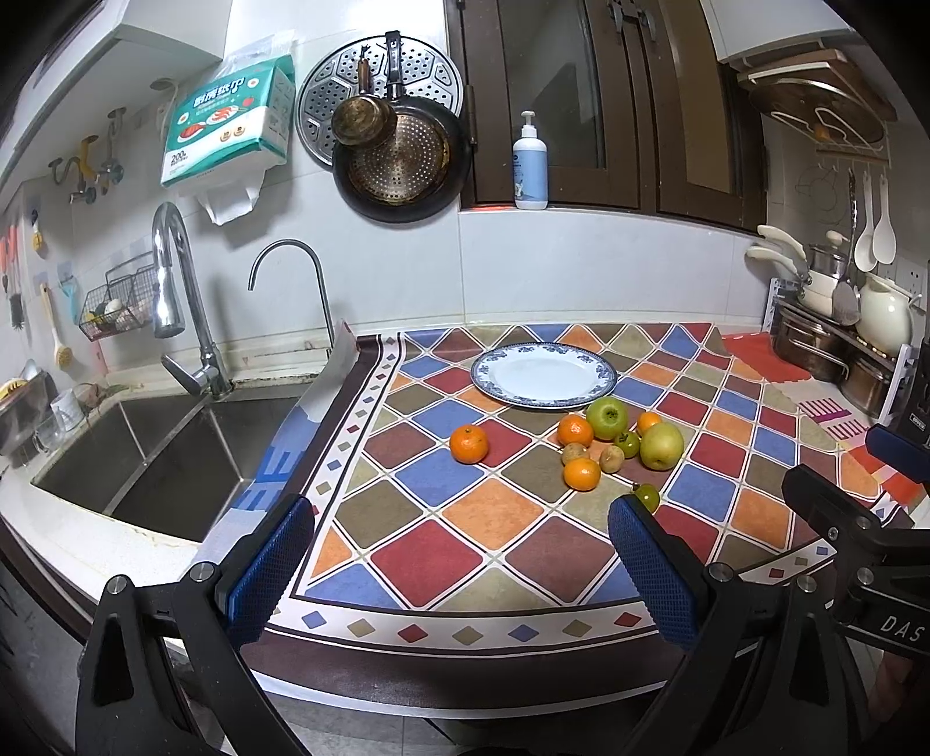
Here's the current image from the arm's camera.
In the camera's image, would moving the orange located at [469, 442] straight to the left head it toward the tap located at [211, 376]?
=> yes
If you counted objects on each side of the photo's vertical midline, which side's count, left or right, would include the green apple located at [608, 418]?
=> right
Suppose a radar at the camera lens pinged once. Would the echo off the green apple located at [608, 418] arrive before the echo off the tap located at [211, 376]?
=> yes
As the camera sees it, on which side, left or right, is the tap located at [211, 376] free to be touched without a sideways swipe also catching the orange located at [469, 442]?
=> left
